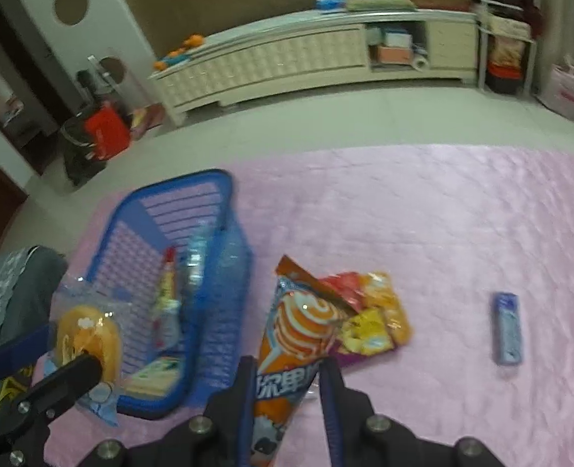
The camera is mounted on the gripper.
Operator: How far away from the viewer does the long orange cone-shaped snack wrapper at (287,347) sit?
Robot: 9.8 cm
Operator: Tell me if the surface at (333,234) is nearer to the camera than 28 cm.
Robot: no
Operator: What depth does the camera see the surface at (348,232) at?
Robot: 39.6 cm
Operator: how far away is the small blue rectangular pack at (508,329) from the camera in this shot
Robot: 25.0 cm
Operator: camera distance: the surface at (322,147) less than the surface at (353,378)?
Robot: no
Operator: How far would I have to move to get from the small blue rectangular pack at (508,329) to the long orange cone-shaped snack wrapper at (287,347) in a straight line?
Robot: 28.1 cm
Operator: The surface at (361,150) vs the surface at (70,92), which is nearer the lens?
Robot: the surface at (361,150)
